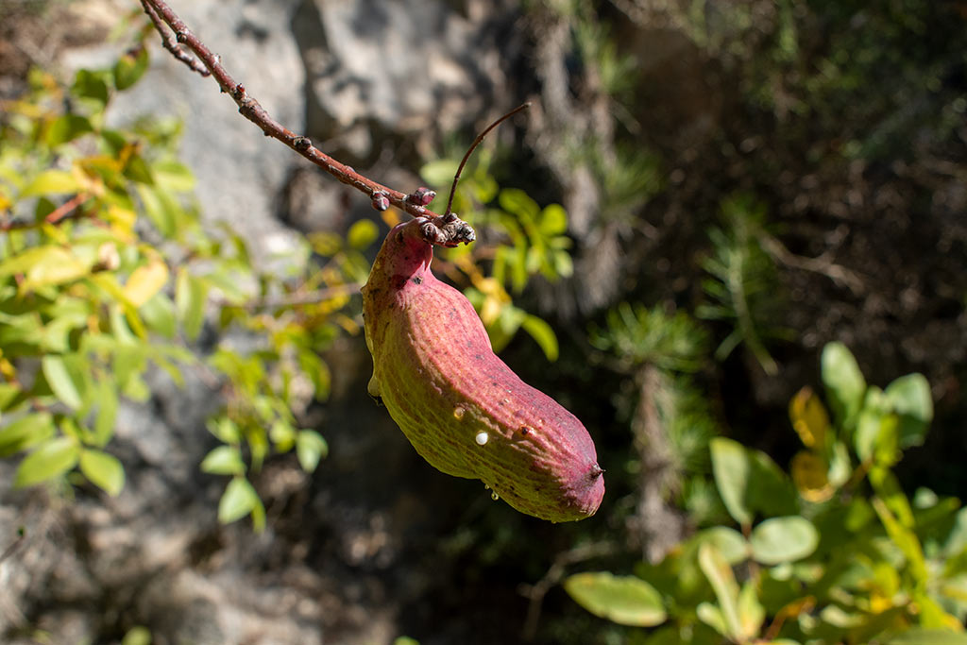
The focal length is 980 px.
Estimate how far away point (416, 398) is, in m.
0.17
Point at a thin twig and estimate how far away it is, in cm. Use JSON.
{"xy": [472, 149], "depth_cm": 14.9}
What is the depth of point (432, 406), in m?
0.17
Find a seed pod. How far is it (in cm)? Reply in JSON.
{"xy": [467, 389], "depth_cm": 16.3}
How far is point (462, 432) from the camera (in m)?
0.16
